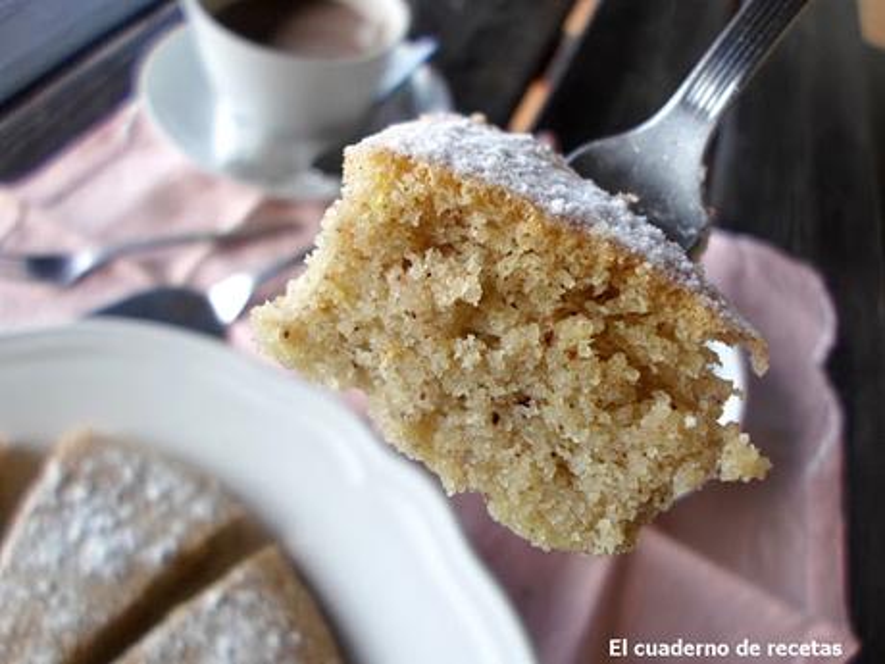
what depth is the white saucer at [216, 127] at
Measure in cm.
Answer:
76.6 centimeters.
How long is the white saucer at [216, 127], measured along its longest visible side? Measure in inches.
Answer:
5.6 inches.
